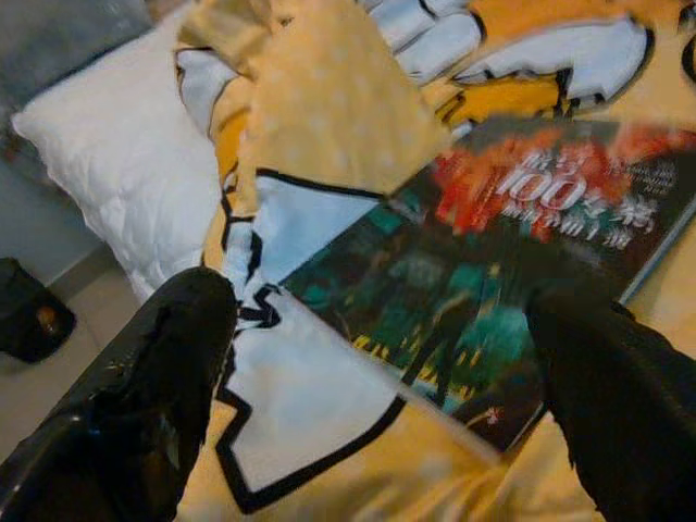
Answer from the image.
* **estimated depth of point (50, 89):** 105.6 centimetres
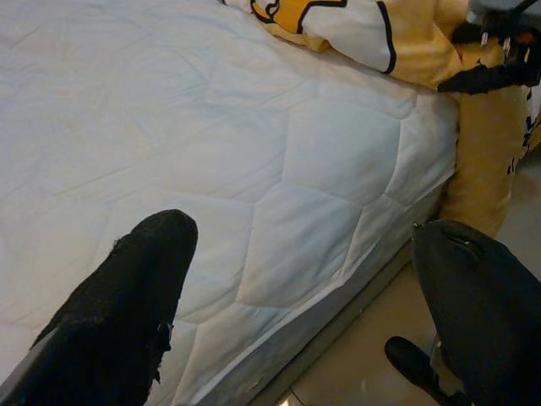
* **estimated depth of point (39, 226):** 30.9 centimetres
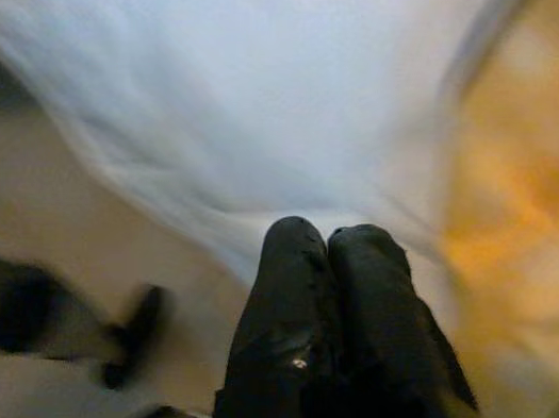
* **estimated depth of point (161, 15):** 20.5 centimetres
